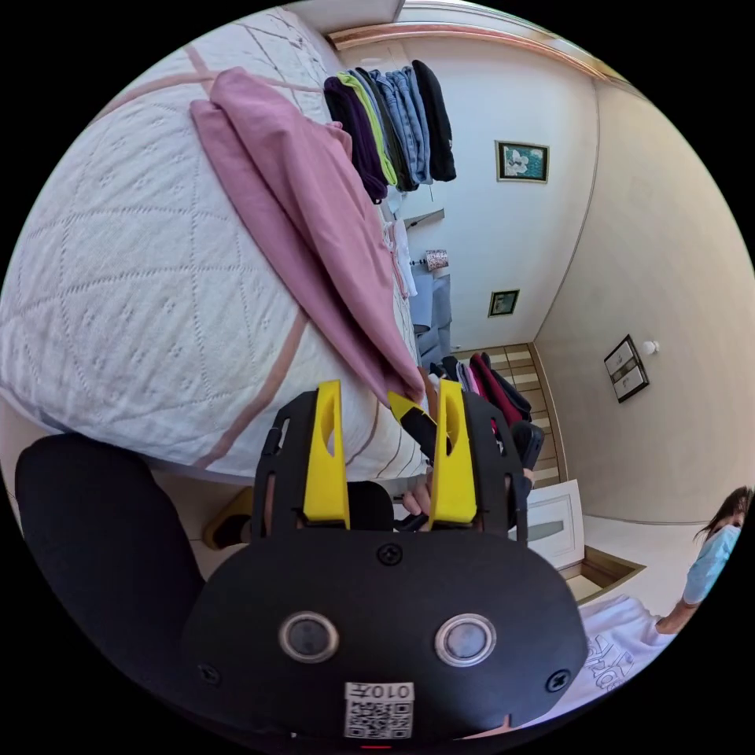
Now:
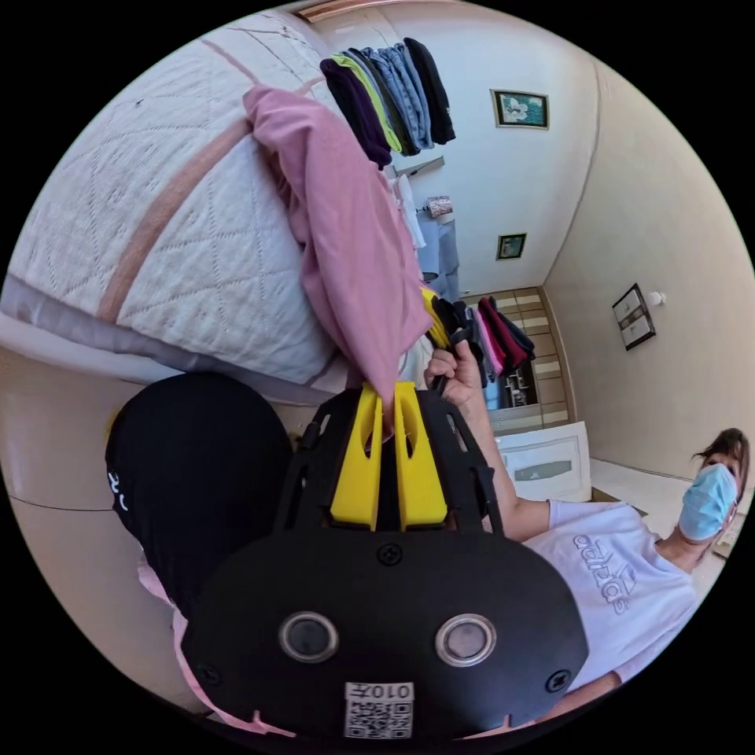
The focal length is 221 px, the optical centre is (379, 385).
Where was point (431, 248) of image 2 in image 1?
[424, 299]
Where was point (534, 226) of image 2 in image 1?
[527, 281]
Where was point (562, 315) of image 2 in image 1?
[552, 371]
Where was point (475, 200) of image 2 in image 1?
[471, 255]
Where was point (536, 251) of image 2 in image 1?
[528, 306]
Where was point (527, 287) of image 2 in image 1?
[517, 343]
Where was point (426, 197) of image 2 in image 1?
[424, 250]
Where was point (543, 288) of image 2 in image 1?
[533, 344]
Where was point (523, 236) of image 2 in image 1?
[516, 292]
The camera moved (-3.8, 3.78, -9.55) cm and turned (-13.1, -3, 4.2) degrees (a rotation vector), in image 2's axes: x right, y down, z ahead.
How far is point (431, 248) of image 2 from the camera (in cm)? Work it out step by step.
Same point in image 1: (424, 299)
Lens distortion: too large to triangulate
Depth ≈ 190.4 cm
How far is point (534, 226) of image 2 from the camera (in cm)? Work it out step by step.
Same point in image 1: (527, 281)
Lens distortion: too large to triangulate
Depth ≈ 200.2 cm
